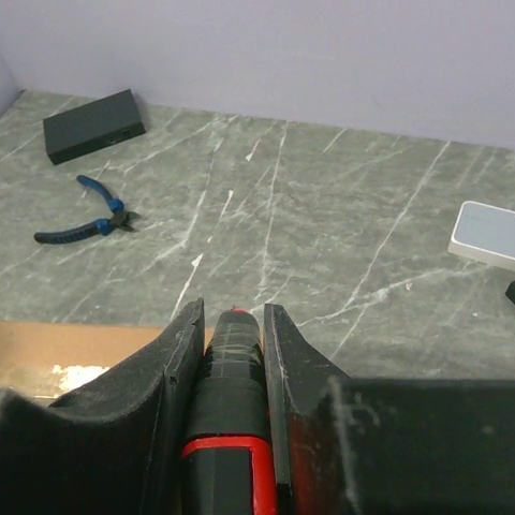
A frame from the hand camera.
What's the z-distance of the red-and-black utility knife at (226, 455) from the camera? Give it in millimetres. 88
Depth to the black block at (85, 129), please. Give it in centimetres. 75.6
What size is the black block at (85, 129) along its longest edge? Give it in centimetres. 16.0
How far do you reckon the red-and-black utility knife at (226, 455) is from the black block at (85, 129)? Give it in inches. 30.0
